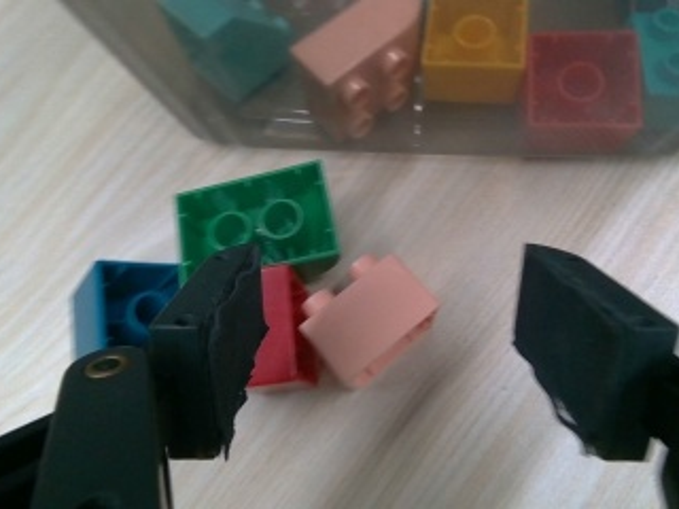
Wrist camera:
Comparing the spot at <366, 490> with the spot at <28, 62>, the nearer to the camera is the spot at <366, 490>.
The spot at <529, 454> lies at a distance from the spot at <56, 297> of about 6.6 in.
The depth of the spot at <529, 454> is 5.2 in.
